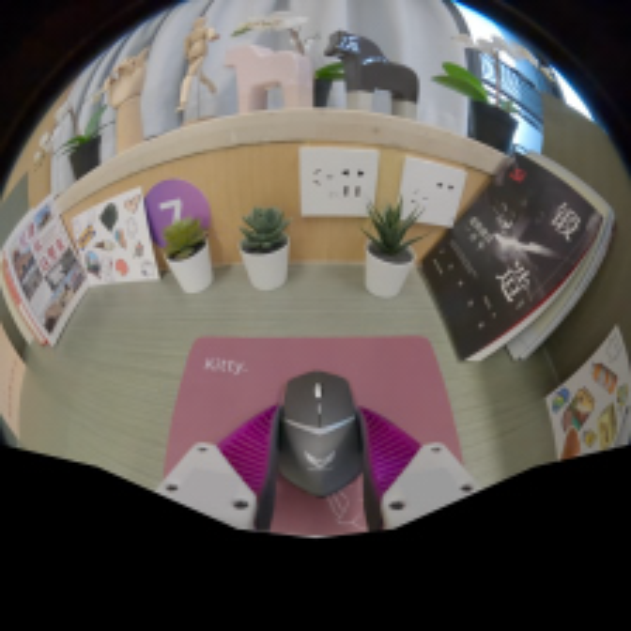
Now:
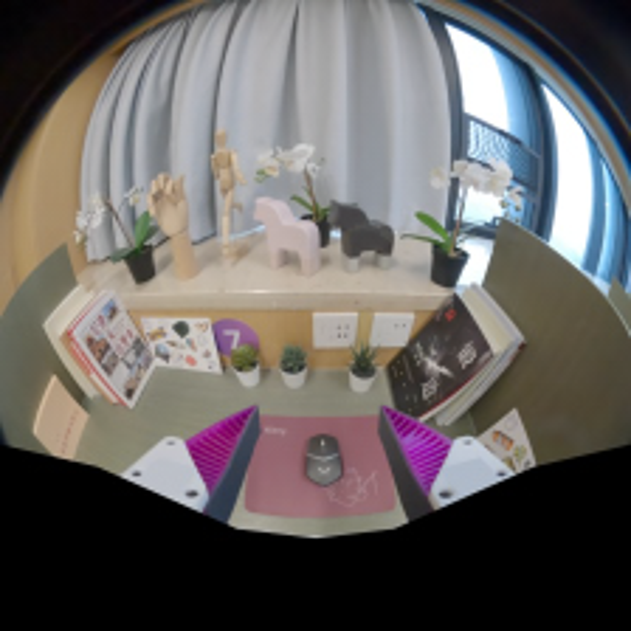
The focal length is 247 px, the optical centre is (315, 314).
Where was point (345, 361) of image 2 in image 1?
[356, 247]
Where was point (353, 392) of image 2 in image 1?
[373, 297]
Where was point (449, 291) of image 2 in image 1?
[504, 153]
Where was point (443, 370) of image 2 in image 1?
[533, 247]
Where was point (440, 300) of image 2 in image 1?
[497, 159]
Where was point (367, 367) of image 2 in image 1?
[396, 247]
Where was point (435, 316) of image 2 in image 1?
[494, 181]
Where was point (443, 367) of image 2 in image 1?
[531, 243]
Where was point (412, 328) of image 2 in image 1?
[462, 195]
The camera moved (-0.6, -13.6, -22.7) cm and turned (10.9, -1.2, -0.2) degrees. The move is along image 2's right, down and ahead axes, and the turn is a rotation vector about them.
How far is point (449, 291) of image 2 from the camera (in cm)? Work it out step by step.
In image 1: (504, 153)
Lens distortion: too large to triangulate
Estimated depth ≈ 46.8 cm
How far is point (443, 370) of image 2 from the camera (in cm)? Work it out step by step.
In image 1: (533, 247)
Lens distortion: too large to triangulate
Estimated depth ≈ 39.9 cm
